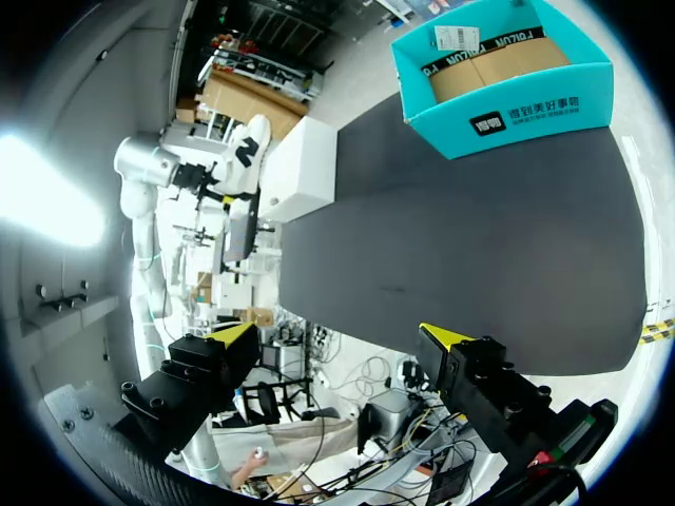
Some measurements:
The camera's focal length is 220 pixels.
<question>Out of the surface at (x=277, y=353) and the surface at (x=391, y=329), which is closer in?
a: the surface at (x=277, y=353)
b: the surface at (x=391, y=329)</question>
<answer>b</answer>
<question>closest to cam between the surface at (x=351, y=420) and the surface at (x=218, y=311)?
a: the surface at (x=218, y=311)
b: the surface at (x=351, y=420)</question>
<answer>b</answer>
<question>Tell me the distance between the camera and the surface at (x=338, y=230).
a: 324 cm
b: 69 cm
c: 115 cm
d: 194 cm</question>
<answer>b</answer>
